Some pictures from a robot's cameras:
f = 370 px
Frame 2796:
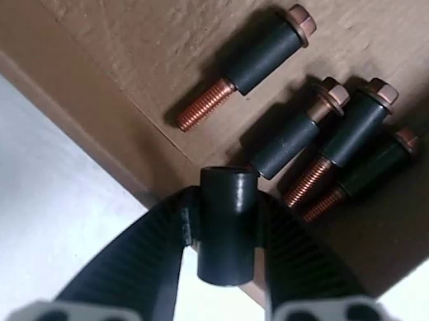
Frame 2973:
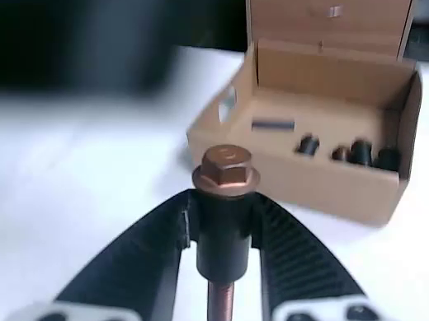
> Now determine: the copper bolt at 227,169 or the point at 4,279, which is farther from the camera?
The point at 4,279.
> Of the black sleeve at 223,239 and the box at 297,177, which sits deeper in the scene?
The box.
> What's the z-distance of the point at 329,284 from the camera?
8.8 cm.
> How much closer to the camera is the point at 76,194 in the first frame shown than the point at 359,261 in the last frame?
12.0 cm.
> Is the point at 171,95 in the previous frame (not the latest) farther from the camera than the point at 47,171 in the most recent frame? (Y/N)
N.
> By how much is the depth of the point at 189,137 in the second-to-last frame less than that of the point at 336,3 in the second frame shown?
87.1 cm.
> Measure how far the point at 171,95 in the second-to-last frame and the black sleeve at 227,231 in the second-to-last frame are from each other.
7.1 cm.
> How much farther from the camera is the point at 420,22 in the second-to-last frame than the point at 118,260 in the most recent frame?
6.4 cm.
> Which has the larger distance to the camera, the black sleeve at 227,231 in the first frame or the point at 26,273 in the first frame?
The point at 26,273 in the first frame.
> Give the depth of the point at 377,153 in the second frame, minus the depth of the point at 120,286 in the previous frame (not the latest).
29.5 cm.
